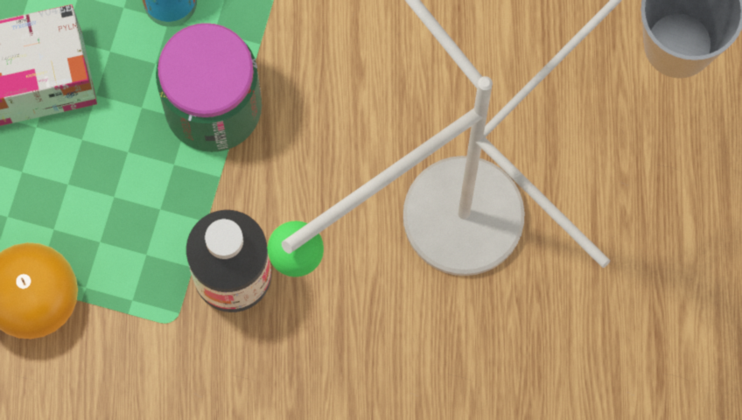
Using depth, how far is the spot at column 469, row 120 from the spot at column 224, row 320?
About 1.3 feet.
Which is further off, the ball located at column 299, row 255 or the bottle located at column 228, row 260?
The bottle.
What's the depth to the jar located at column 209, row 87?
About 6.9 feet.
